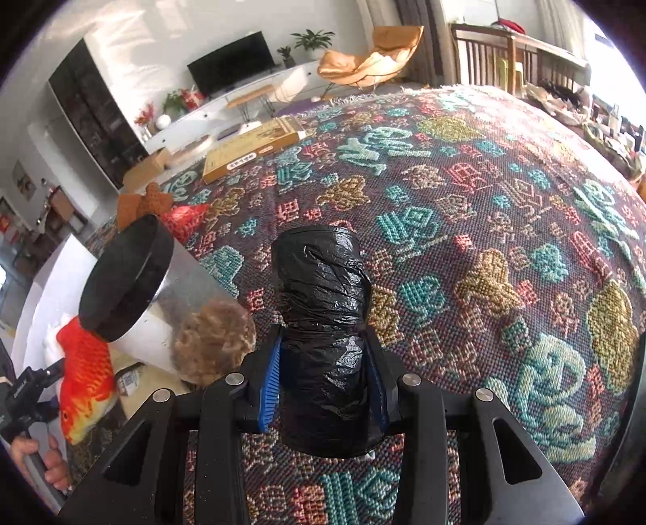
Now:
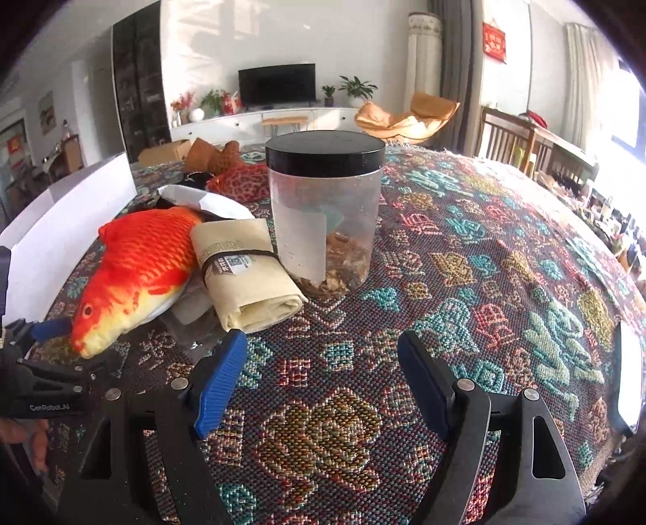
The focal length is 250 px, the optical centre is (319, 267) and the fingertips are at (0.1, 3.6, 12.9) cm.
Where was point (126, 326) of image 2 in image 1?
[91, 424]
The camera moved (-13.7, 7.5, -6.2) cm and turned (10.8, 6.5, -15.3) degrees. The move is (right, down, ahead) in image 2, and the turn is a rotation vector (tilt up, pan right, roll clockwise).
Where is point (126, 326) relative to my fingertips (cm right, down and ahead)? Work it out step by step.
Match in image 1: (91, 424)
Lens distortion: too large to triangulate
Depth by eye ≈ 13.8 cm
Right of the camera ≈ -14.0 cm
Down from the camera ≈ 4.3 cm
From the fingertips = (right, down, depth) - fingertips = (-14.0, 4.3, 13.8) - (0.1, 3.6, 12.9) = (-14.1, 0.7, 0.9) cm
Between the fingers? no
